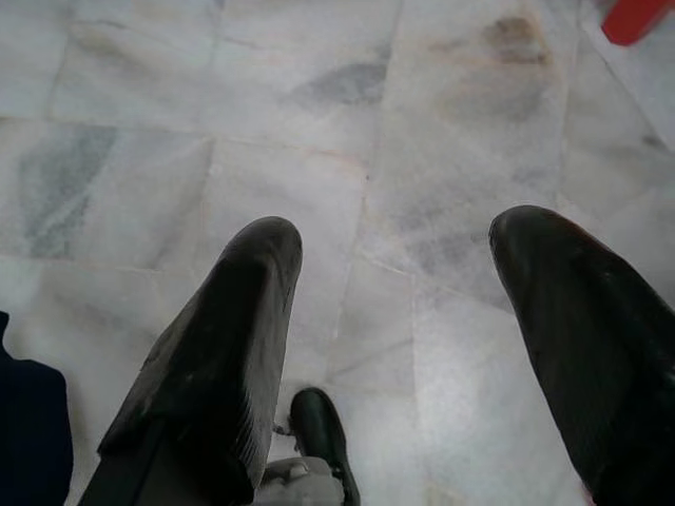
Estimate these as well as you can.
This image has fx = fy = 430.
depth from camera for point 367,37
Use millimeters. ~764 millimeters.
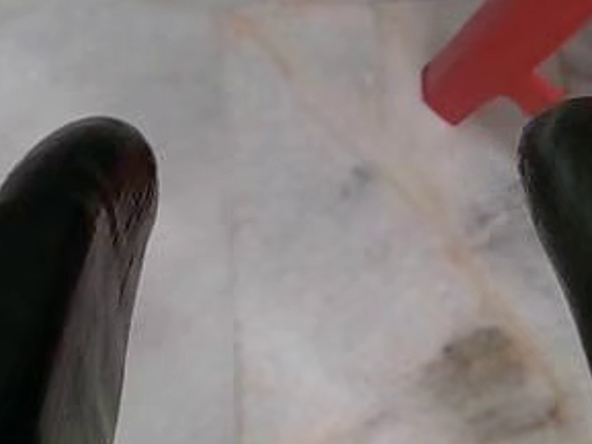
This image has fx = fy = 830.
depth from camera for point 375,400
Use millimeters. ~700 millimeters.
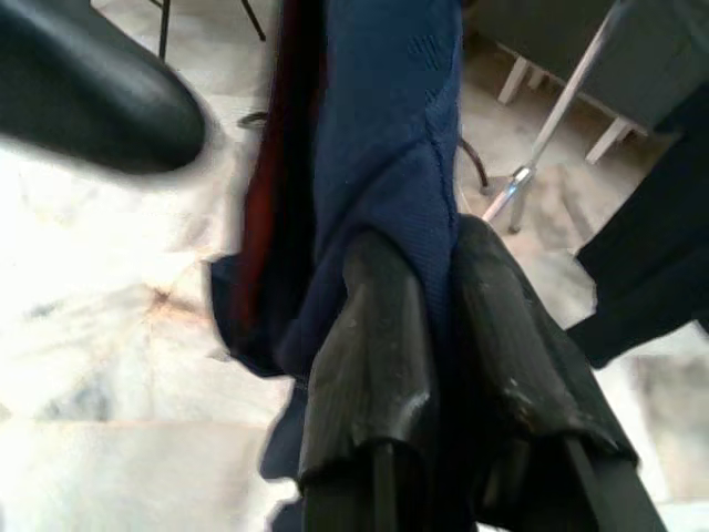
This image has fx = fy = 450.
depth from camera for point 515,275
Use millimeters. ~68 millimeters.
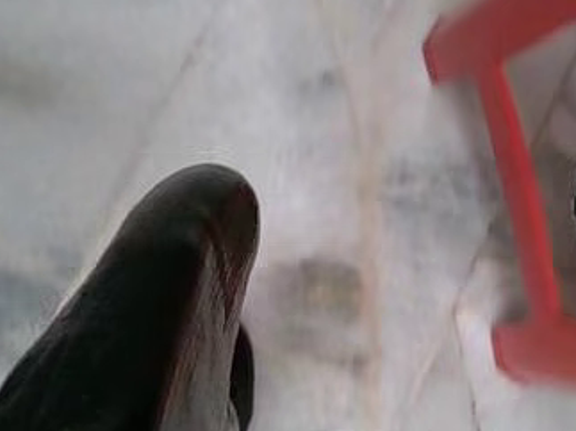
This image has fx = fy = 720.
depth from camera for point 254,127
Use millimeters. ~649 millimeters.
